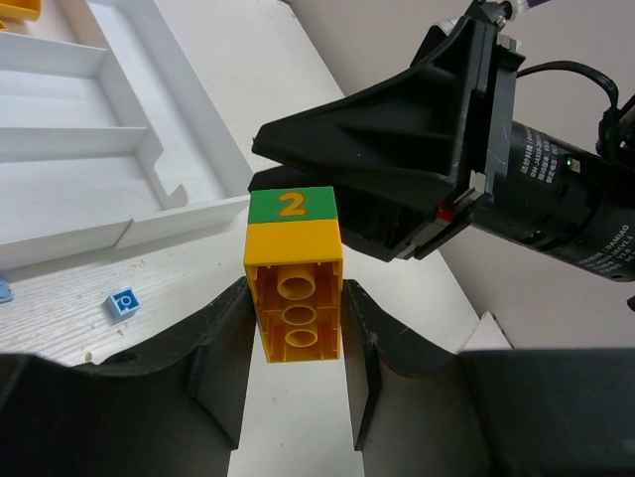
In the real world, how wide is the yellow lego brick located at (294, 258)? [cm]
The yellow lego brick located at (294, 258): about 3.0 cm.
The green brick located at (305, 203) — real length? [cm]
Roughly 2.9 cm.
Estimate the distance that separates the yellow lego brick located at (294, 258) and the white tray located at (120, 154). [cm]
That's roughly 26.5 cm.
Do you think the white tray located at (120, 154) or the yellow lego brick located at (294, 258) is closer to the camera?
The yellow lego brick is the nearer one.
